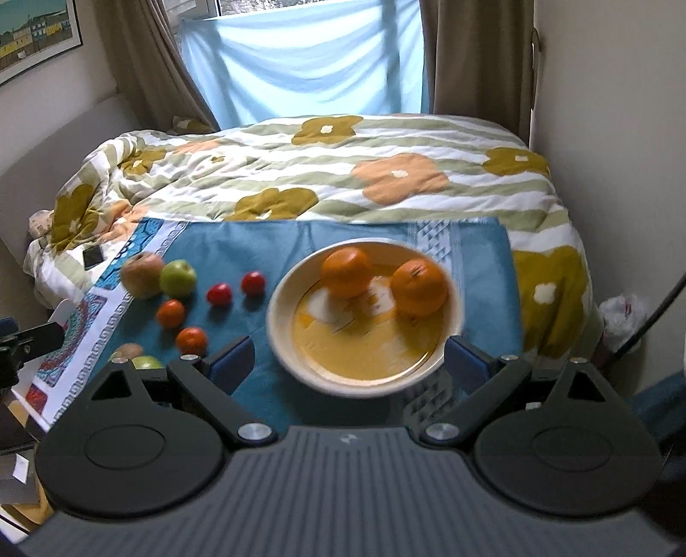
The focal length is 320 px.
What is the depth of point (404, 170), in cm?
93.2
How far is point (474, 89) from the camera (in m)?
1.218
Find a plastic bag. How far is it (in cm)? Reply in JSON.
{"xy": [618, 308], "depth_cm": 57.8}
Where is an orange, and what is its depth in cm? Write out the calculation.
Location: (418, 283)
Edges: (411, 260), (427, 315)
Size in the image = √((427 - 411)² + (315 - 260)²) = 57 px
Physical size ≈ 6.0 cm
Distance from the camera = focal length × physical size / size in the image = 320 × 6.0 / 57 = 33.7 cm
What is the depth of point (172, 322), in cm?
35.2
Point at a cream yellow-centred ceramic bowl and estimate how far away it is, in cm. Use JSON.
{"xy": [384, 252], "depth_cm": 39.0}
